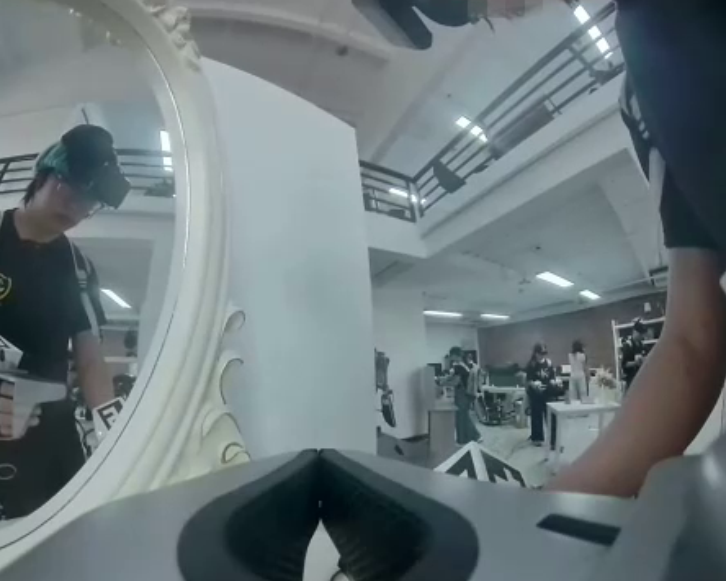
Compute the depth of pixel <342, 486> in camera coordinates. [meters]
0.078 m
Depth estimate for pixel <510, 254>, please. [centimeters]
378.6 cm
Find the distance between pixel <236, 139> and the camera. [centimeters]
63.2 cm
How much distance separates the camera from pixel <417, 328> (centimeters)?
453.5 cm
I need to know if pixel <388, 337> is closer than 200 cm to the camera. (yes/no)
No
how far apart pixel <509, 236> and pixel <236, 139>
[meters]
3.452 m
